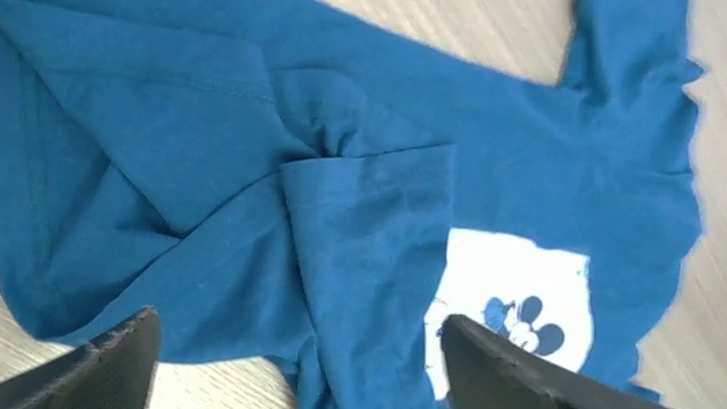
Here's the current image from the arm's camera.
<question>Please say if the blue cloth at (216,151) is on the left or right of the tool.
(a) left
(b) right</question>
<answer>a</answer>
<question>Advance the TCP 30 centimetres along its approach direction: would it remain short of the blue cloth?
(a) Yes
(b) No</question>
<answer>b</answer>
